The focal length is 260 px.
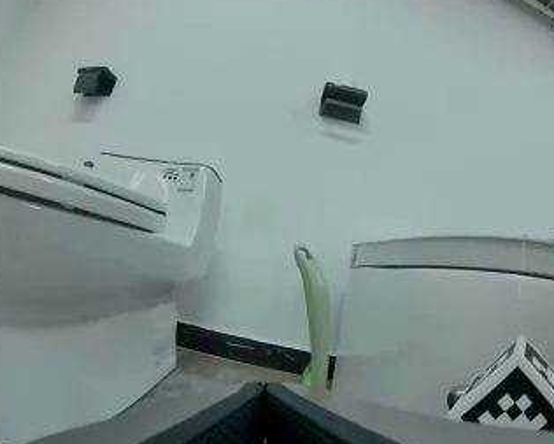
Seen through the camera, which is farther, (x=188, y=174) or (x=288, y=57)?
(x=288, y=57)

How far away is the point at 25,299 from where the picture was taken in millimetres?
244

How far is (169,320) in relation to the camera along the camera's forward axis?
2.259 ft

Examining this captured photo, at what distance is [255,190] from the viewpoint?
39.06 inches

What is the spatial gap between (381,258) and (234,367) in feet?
2.056

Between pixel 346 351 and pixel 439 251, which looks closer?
pixel 439 251

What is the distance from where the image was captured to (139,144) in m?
1.021

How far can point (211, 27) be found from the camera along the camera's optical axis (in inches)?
43.86

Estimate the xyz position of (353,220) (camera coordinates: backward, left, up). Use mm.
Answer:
(-979, -286, 10)

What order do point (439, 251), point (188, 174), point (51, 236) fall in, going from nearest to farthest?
point (51, 236), point (439, 251), point (188, 174)

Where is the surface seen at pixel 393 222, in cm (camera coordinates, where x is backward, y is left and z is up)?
(-98.2, -45.0, 0.7)

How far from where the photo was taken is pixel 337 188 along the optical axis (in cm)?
99.8

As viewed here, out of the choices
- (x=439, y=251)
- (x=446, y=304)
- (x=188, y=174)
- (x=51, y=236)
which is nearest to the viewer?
(x=51, y=236)

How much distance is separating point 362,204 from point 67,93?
148.8cm

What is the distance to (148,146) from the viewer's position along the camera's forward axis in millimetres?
1019

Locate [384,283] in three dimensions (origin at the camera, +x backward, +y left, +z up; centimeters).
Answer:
(-52.5, -22.8, -12.5)

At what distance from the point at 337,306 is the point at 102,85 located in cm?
139.7

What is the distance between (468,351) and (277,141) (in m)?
0.922

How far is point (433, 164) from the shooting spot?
40.31 inches

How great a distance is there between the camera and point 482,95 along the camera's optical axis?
1.091 metres

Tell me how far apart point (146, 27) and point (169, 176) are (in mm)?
1043

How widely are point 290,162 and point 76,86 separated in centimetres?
104.0

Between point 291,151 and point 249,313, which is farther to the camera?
point 291,151
